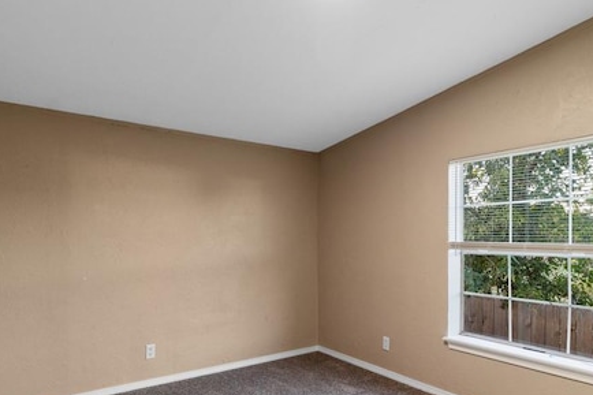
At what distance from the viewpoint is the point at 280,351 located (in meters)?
4.13

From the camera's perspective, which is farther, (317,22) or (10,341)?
(10,341)

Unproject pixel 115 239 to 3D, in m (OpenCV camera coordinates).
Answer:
(-1.41, 0.34, 3.37)

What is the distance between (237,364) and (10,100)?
2715mm

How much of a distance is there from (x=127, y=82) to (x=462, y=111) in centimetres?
233

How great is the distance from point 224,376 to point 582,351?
274 cm

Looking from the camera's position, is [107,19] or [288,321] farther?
[288,321]

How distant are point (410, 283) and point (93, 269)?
2.49 meters

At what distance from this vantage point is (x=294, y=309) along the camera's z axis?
427 centimetres

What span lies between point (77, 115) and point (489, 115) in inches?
118

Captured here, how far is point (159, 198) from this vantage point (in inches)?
141

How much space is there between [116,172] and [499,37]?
2.87m

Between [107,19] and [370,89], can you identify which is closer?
[107,19]

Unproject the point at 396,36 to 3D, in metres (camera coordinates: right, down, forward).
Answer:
(0.58, -0.92, 2.48)

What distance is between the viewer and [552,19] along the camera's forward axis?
244 centimetres

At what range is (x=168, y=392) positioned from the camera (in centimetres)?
324

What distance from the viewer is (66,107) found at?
3185mm

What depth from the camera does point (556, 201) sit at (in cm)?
260

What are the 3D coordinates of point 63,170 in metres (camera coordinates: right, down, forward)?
(-1.69, -0.19, 3.22)

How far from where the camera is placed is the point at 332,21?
2331mm

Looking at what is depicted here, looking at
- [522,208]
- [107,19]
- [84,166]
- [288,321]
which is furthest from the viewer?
[288,321]

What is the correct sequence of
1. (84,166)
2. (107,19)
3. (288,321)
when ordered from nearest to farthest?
(107,19)
(84,166)
(288,321)

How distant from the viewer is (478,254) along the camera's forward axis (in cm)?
306
